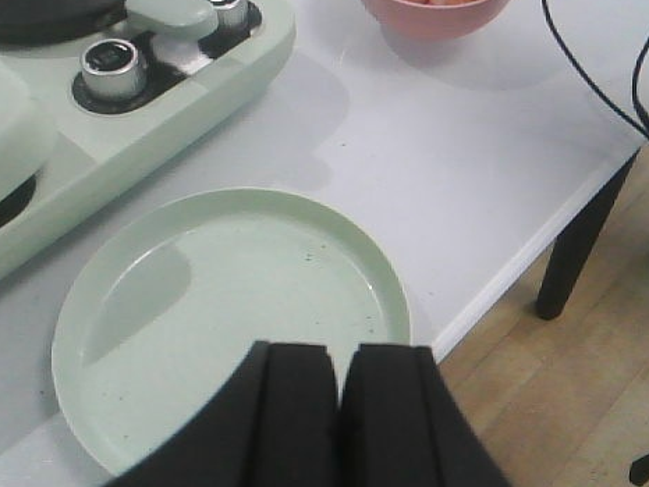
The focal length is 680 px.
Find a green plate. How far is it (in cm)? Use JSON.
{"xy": [226, 269], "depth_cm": 39.9}
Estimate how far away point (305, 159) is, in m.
0.46
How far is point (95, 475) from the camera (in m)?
0.33
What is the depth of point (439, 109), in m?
0.49
